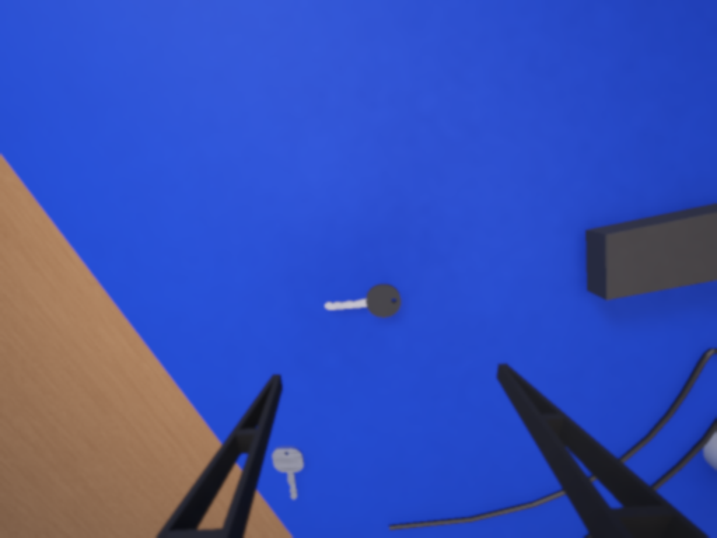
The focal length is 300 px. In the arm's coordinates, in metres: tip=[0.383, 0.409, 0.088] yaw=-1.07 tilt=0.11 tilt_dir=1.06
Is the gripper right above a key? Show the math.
Key: at (374, 301)
Going straight down, the gripper lands at: (380, 273)
Error right in the picture ≈ -0.004 m
Error up in the picture ≈ -0.020 m
Picture right, in the arm's axes = (cos(yaw), sin(yaw)) = (cos(-1.07), sin(-1.07)) = (0.480, -0.877)
Picture up, in the arm's axes = (-sin(yaw), cos(yaw)) = (0.877, 0.480)
Move = error right · picture right + error up · picture up = -0.004 · (0.480, -0.877) + (-0.020) · (0.877, 0.480) = (-0.019, -0.006) m
Target = tip + move = (0.383, 0.409) + (-0.019, -0.006) = (0.364, 0.403) m
Distance to move = √((-0.019)² + (-0.006)²) = 0.01992 m
Lined up (within 0.02 m)? 0.01992 < 0.02, so yes
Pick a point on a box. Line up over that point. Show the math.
Box: at (653, 252)
Going straight down, the gripper lands at: (380, 273)
Error right in the picture ≈ 0.168 m
Error up in the picture ≈ 0.015 m
Picture right, in the arm's axes = (cos(yaw), sin(yaw)) = (cos(-1.07), sin(-1.07)) = (0.480, -0.877)
Picture up, in the arm's axes = (-sin(yaw), cos(yaw)) = (0.877, 0.480)
Move = error right · picture right + error up · picture up = 0.168 · (0.480, -0.877) + 0.015 · (0.877, 0.480) = (0.094, -0.140) m
Target = tip + move = (0.383, 0.409) + (0.094, -0.140) = (0.477, 0.269) m
Distance to move = √(0.094² + (-0.140)²) = 0.169 m
Lined up already (within 0.02 m)? 0.169 ≥ 0.02, so no
